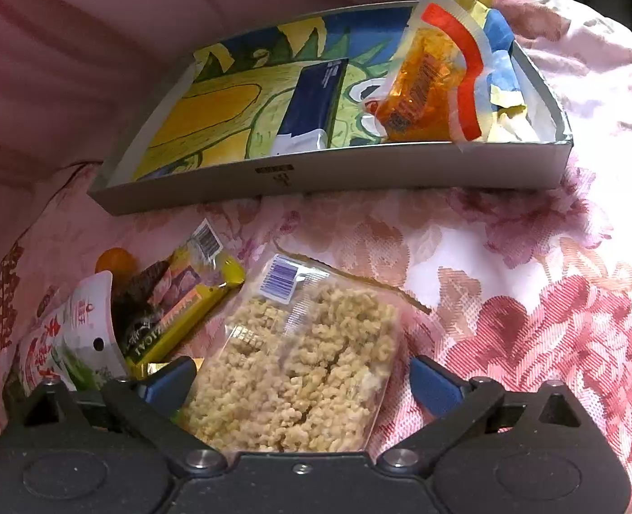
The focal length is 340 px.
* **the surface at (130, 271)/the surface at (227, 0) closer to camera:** surface at (130, 271)
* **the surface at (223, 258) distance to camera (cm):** 18
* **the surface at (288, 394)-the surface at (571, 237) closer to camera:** surface at (288, 394)
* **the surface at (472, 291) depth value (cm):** 15
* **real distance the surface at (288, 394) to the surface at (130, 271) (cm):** 16
